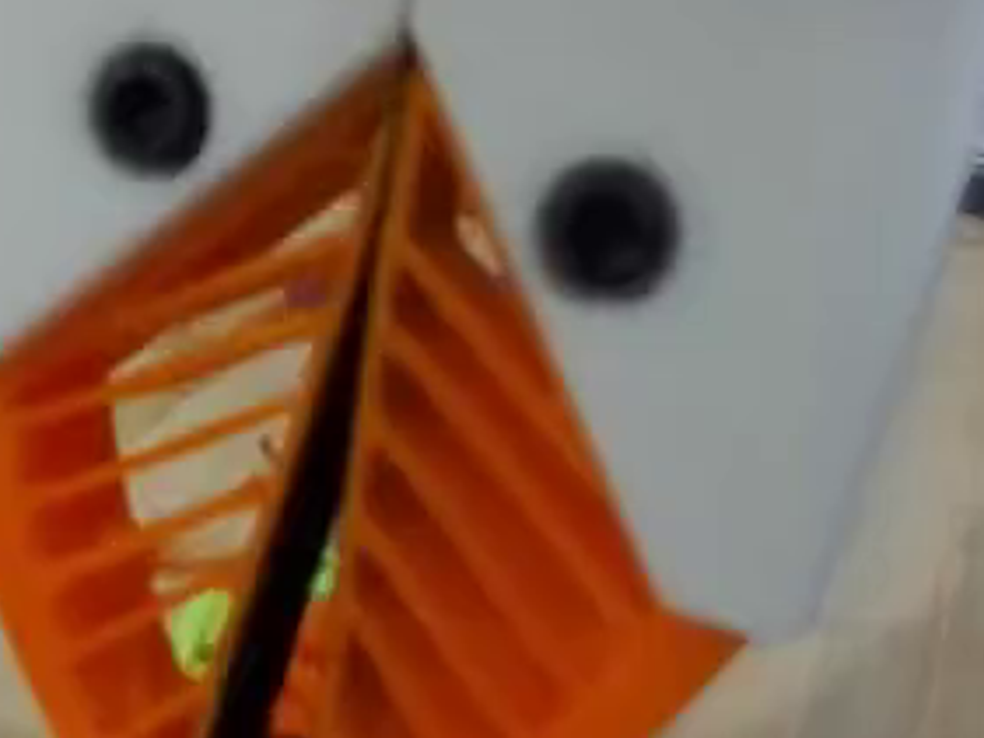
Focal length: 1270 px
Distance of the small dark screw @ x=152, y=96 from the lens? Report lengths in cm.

Close to 11.6 cm.

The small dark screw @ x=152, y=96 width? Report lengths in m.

Close to 0.011 m.

